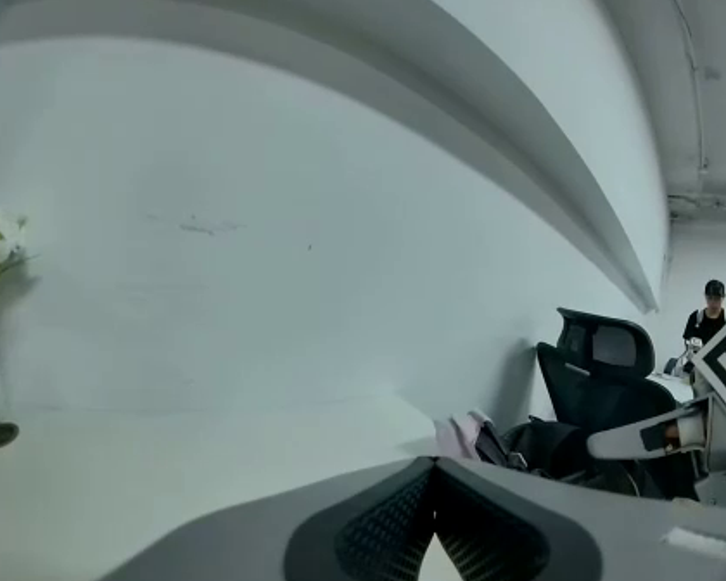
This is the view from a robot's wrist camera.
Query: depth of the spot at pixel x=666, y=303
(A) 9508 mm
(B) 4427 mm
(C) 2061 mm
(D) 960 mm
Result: C
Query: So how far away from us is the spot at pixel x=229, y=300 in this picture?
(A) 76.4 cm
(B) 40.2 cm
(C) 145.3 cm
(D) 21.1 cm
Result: B
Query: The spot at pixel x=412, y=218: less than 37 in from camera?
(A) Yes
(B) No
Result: A
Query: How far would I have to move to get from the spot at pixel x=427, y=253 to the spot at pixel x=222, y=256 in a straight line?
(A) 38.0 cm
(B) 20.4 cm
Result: A
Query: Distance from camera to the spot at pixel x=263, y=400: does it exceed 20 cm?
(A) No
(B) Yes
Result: B
